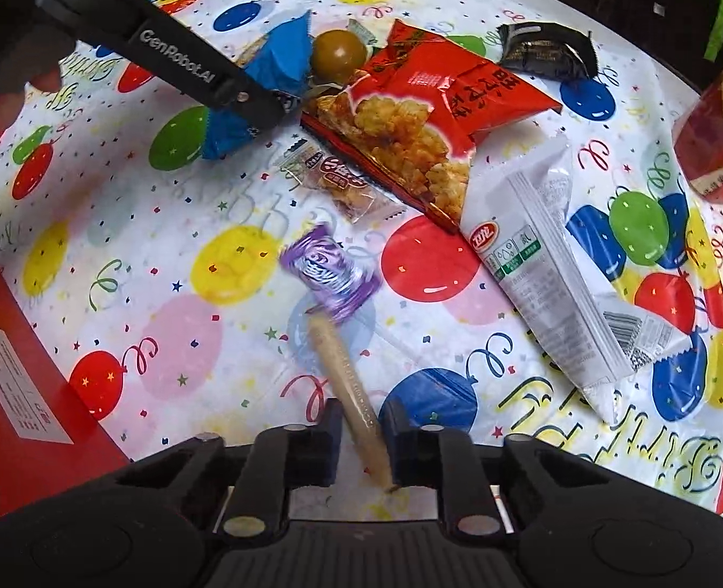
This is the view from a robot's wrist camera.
Along the camera's depth axis, how much farther is the point at (368, 2) than the point at (427, 400)? (Unit: cm) Leave out the unit. Answer: 9.0
How far apart, point to point, are the point at (543, 288) and the point at (368, 2)? (Unit: cm) Leave out the unit. Answer: 26.0
the point at (479, 500) or the point at (543, 288) nearer to camera Answer: point at (479, 500)
Camera distance of the point at (428, 170)? (Unit: cm) Leave out the unit. Answer: 17.2
Which one is deeper in the image, the point at (625, 160) or the point at (411, 66)? Answer: point at (625, 160)
Taking depth into account, what's the distance between the point at (411, 66) and the point at (479, 500)? (Unit: cm) Leave out the unit. Answer: 16.9
